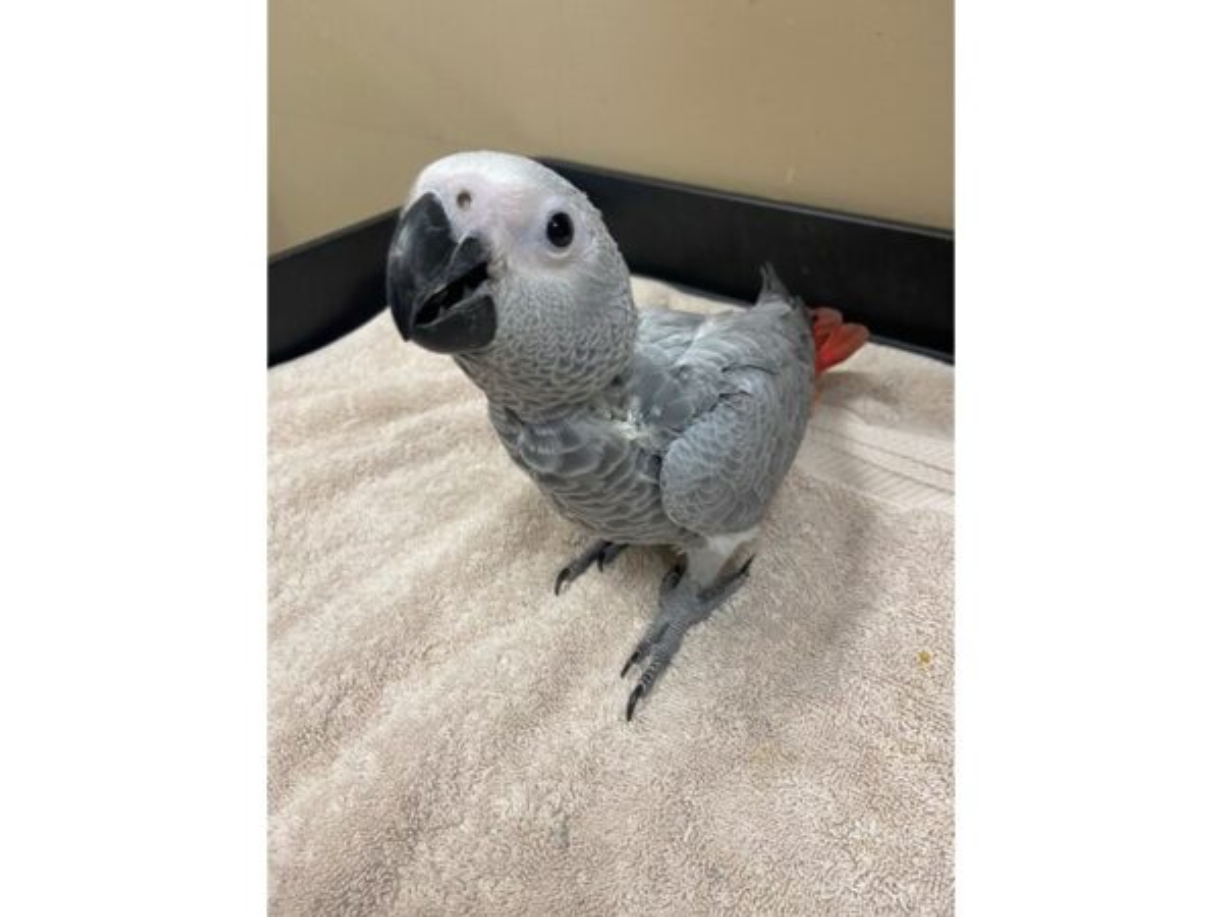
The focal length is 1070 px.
How wide is the african grey parrot, for grasping purposes? -> Approximately 9.6 centimetres
